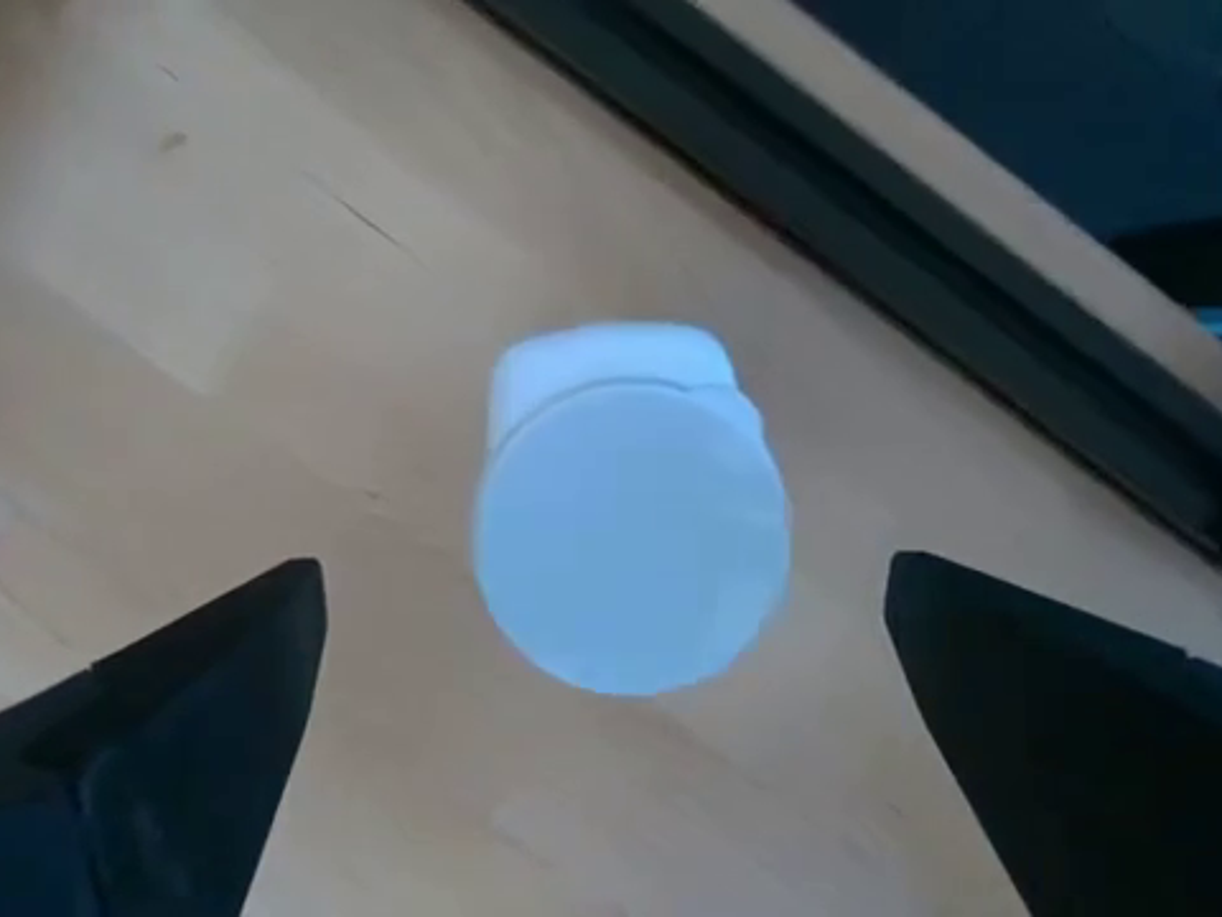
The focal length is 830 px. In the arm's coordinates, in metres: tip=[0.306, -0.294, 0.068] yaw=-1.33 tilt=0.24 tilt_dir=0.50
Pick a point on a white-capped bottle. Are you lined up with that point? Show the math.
White-capped bottle: pixel (635, 541)
Spot straight below the gripper: (610, 594)
Gap right in the image: about 0.002 m
Gap up in the image: about 0.010 m
Image right, in the arm's axes = (cos(yaw), sin(yaw)) = (cos(-1.33), sin(-1.33)) = (0.238, -0.971)
Image up, in the arm's axes = (-sin(yaw), cos(yaw)) = (0.971, 0.238)
Move = gap right * image right + gap up * image up = 0.002 * (0.238, -0.971) + 0.010 * (0.971, 0.238) = (0.010, 0.000) m
Goal = tip + move = (0.306, -0.294) + (0.010, 0.000) = (0.316, -0.294) m
Distance to move = sqrt(0.010^2 + 0.000^2) = 0.010 m
Lined up (within 0.02 m)? 0.010 < 0.02, so yes
